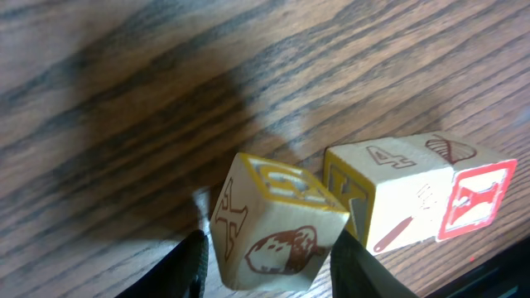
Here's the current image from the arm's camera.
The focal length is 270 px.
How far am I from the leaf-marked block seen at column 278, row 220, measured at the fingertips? 2.9 centimetres
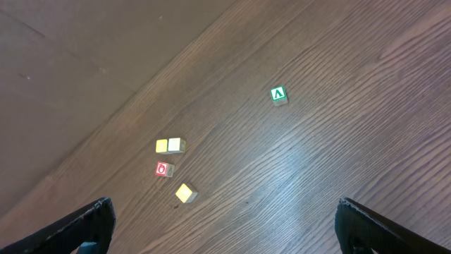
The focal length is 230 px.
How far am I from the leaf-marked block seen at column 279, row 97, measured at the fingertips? 40.3 centimetres
